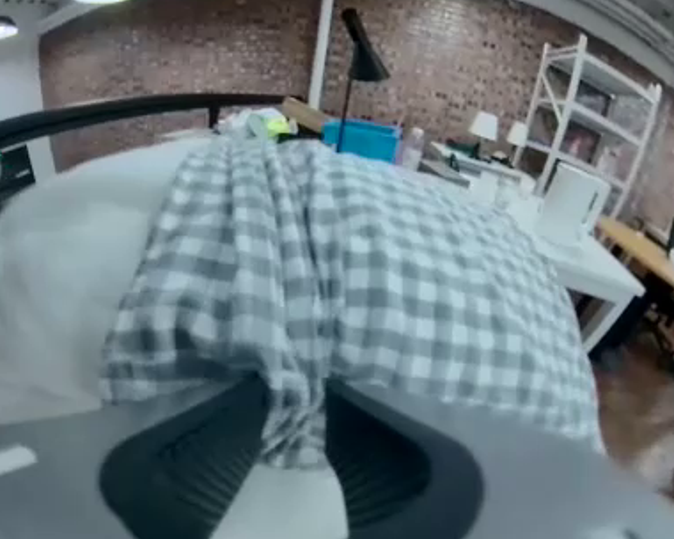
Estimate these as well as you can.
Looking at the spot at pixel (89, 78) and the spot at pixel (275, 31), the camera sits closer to the spot at pixel (275, 31).
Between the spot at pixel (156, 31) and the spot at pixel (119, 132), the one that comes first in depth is the spot at pixel (156, 31).
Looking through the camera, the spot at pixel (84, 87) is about 8.7 ft away.
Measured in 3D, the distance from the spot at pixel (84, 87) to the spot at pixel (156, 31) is 6.5 ft.
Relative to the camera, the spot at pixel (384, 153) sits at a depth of 3.2 ft.
